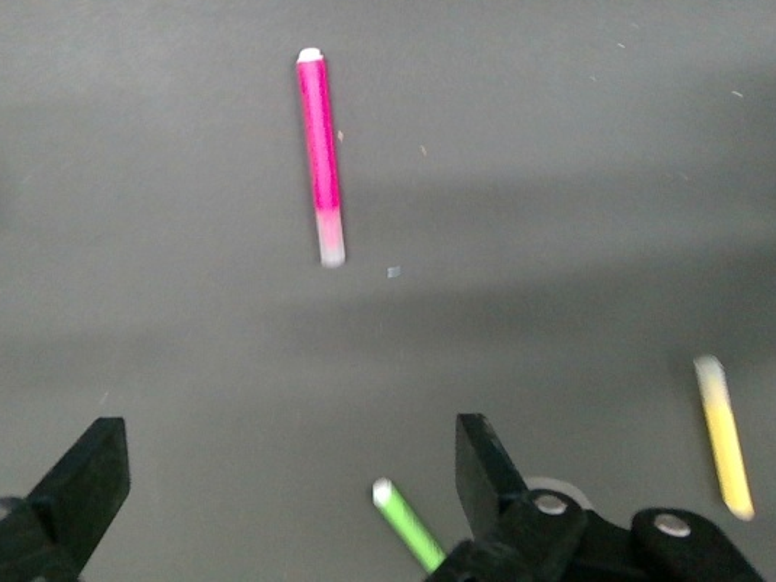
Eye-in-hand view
* **fingertip offset to the pink marker at <322, 154>:** 1 centimeter to the right, 10 centimeters up and 19 centimeters forward
